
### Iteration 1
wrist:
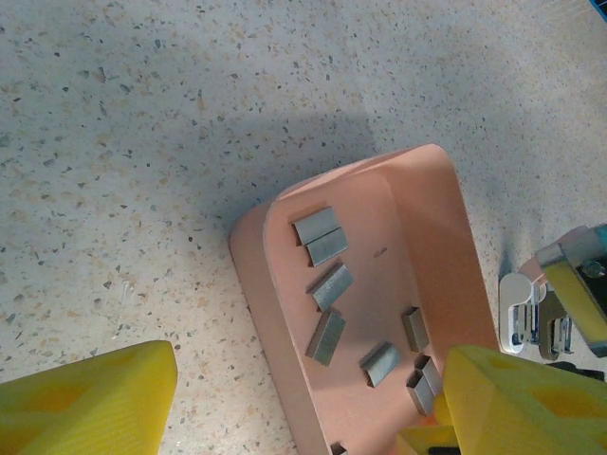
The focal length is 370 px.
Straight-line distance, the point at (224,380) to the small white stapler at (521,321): 25 centimetres.
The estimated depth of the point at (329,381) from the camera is 20 centimetres.
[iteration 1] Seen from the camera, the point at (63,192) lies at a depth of 13 centimetres.

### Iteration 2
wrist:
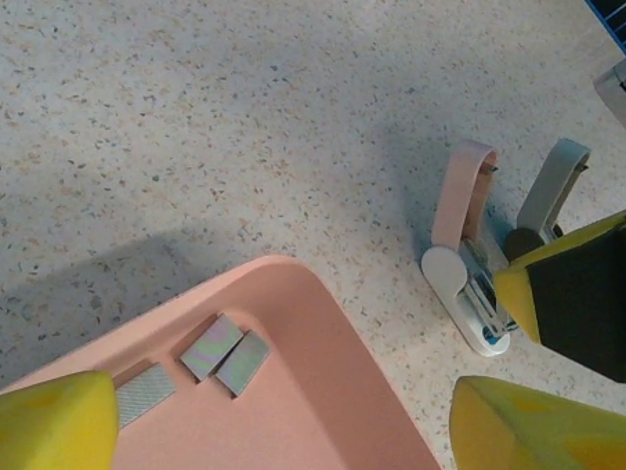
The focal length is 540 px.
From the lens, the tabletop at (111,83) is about 24 centimetres away.

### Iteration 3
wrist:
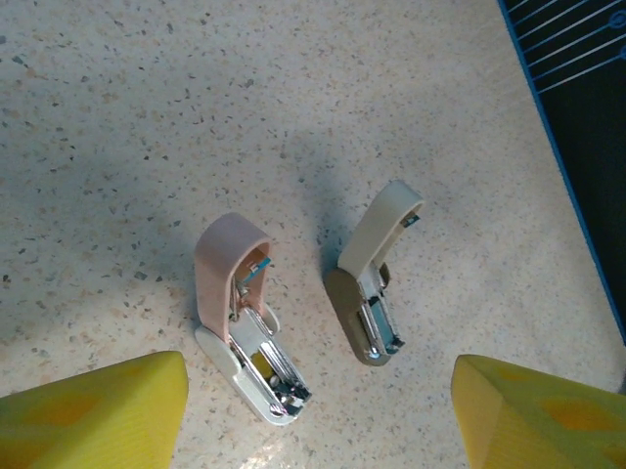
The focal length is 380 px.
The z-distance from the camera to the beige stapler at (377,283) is 21 centimetres.
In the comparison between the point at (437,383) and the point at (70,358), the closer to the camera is the point at (70,358).

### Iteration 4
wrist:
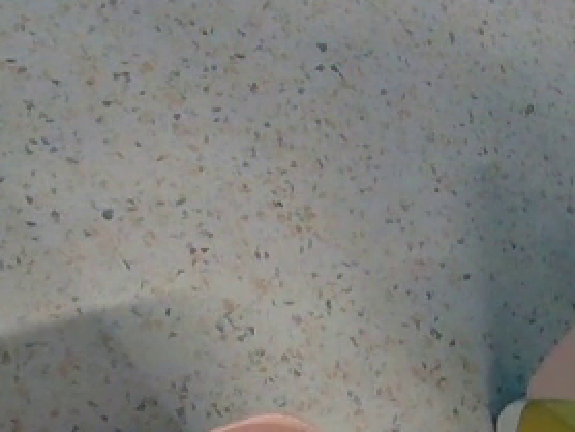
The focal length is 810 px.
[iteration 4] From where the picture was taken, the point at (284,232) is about 26 centimetres away.
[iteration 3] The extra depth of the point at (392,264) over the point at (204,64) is 6 centimetres.
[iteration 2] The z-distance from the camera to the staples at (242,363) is 21 centimetres.
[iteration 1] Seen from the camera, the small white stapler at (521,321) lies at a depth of 30 centimetres.
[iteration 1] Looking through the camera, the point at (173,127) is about 16 centimetres away.
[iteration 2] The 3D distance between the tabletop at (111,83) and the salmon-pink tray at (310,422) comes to 17 centimetres.
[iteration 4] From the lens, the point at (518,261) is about 32 centimetres away.
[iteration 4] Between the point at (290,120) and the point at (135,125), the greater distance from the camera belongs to the point at (290,120).
